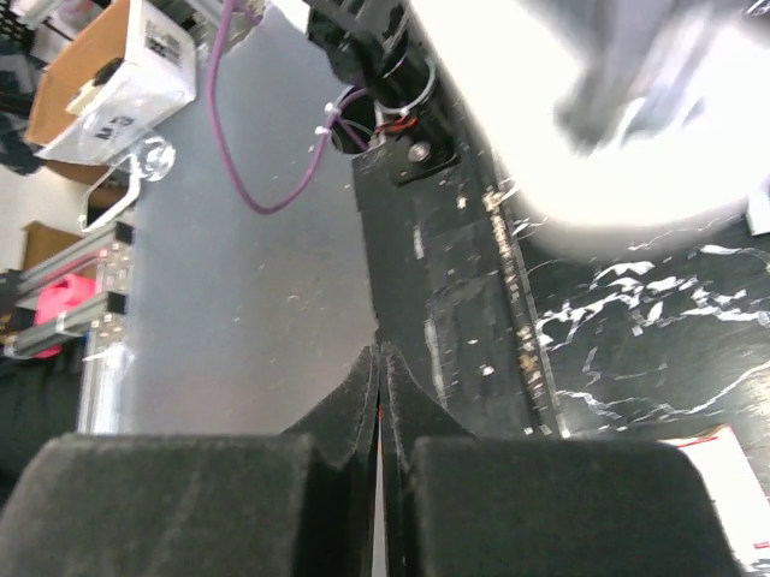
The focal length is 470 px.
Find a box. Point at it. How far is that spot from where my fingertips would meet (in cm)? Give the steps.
Where the fingertips would meet: at (380, 356), depth ≈ 14.9 cm
Box: at (153, 83), depth ≈ 64.2 cm
Forward = object depth - fingertip depth = 64.2 - 14.9 = 49.3 cm
Right of the fingertips ≈ -31.8 cm
Down from the fingertips ≈ -30.8 cm
Straight-line distance = sqrt(forward^2 + right^2 + down^2) = sqrt(49.3^2 + (-31.8)^2 + (-30.8)^2) = 66.3 cm
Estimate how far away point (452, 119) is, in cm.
44.0
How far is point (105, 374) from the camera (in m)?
0.620
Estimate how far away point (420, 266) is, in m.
0.417
